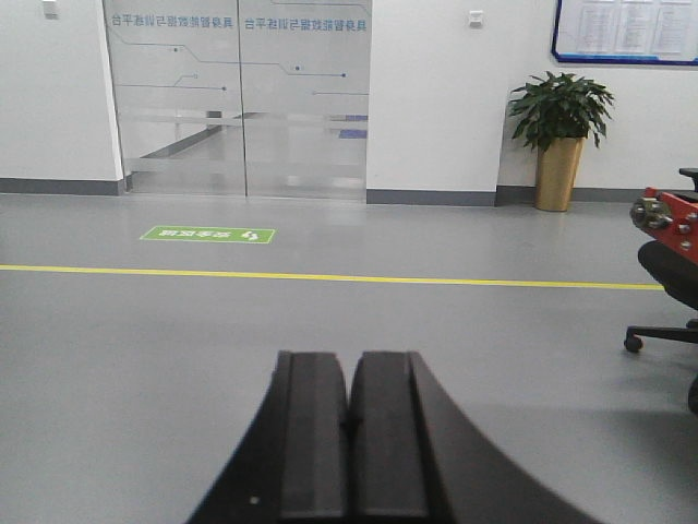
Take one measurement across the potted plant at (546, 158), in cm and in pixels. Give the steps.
Actual size ≈ 92.1 cm
Edges: (534, 204), (569, 74)
Apparent size = sqrt((569 - 534)^2 + (204 - 74)^2) = 135 px
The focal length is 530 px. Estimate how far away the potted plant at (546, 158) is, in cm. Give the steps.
Depth = focal length * actual size / apparent size = 530 * 92.1 / 135 = 361.6 cm
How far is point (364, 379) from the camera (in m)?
0.10
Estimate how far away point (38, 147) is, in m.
3.87
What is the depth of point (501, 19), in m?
3.58
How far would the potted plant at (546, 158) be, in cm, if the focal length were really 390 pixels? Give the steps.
Depth = focal length * actual size / apparent size = 390 * 92.1 / 135 = 266.1 cm
